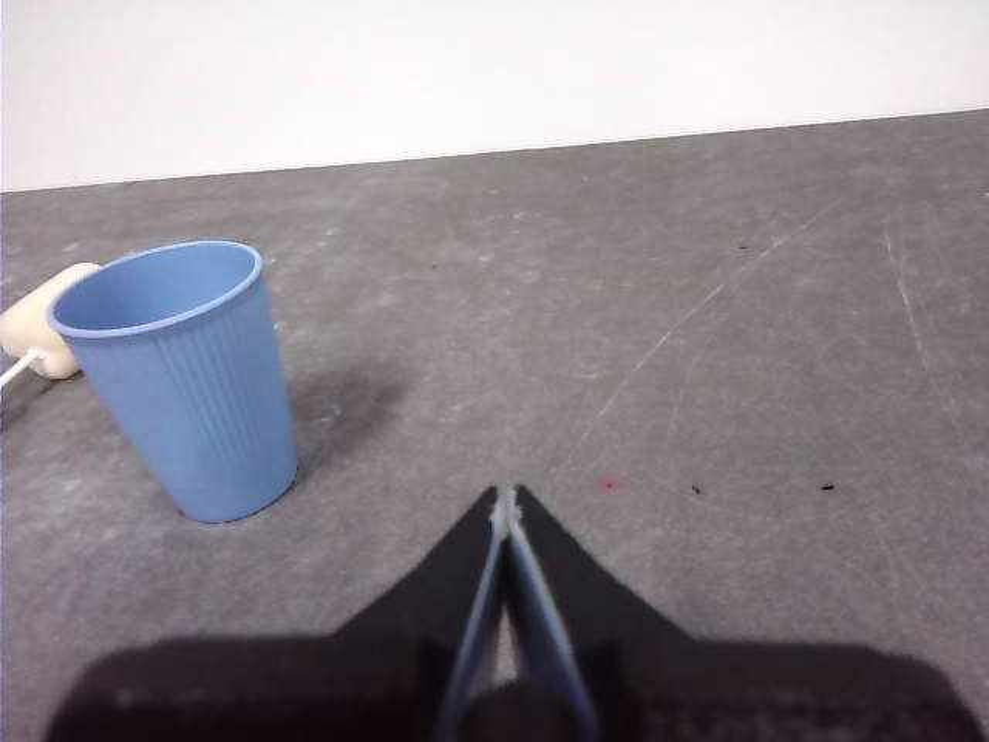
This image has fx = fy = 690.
How long does the cup measure from end to end? [mm] A rough figure will do. Reply in plain English.
About 119 mm, I think.
the cup how wide
[mm] A rough figure will do. Reply in plain English.
I'd put it at 69 mm.
